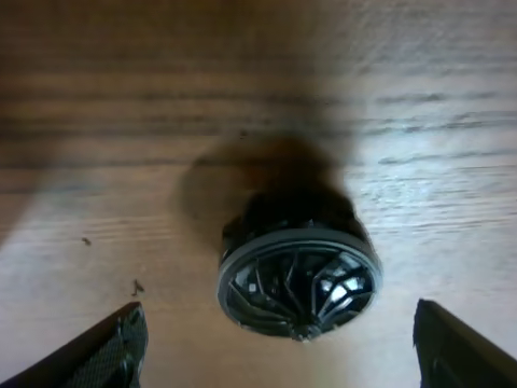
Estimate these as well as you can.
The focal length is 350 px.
how far do my fingers have to go to hit the small black wheel at pixel (296, 274), each way -> 0.7 cm to the right, 0.9 cm up, 0.8 cm forward
